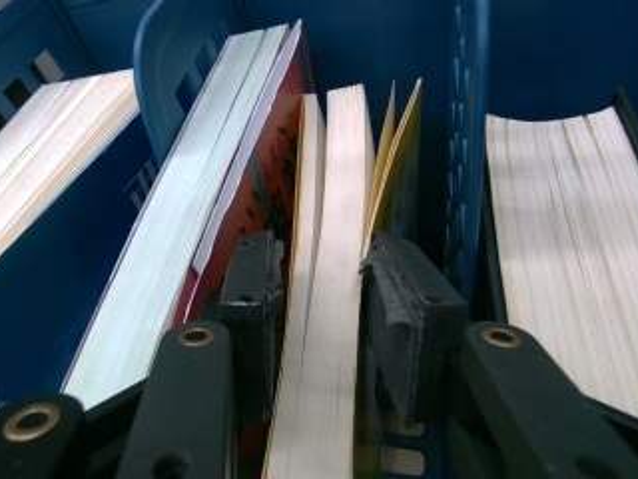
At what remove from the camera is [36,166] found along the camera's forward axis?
131mm

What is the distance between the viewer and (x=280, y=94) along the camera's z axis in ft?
0.44

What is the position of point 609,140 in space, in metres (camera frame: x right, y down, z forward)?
(0.088, -0.030, 0.138)

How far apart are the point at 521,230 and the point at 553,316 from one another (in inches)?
1.06

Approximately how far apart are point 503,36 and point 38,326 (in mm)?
188

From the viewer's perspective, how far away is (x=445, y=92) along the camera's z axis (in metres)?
0.19

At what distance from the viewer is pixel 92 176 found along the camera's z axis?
12.8 cm

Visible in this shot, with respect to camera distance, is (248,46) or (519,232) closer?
(519,232)

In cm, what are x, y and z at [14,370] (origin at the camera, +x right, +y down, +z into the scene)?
(-8.6, 3.7, 11.5)

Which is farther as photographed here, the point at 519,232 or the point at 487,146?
the point at 487,146

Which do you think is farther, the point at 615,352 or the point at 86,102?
the point at 86,102

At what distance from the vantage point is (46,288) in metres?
0.12

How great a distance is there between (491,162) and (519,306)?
52mm

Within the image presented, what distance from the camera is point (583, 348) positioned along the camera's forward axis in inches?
3.94

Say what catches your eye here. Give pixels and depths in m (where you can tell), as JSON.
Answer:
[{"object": "thick white-paged book", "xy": [581, 230], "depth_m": 0.120}, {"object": "yellow cover", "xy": [395, 158]}, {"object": "red-covered book", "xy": [256, 170], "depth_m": 0.118}]

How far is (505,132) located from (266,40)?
0.09m

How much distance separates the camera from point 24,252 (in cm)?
11.2

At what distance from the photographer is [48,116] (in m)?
0.15
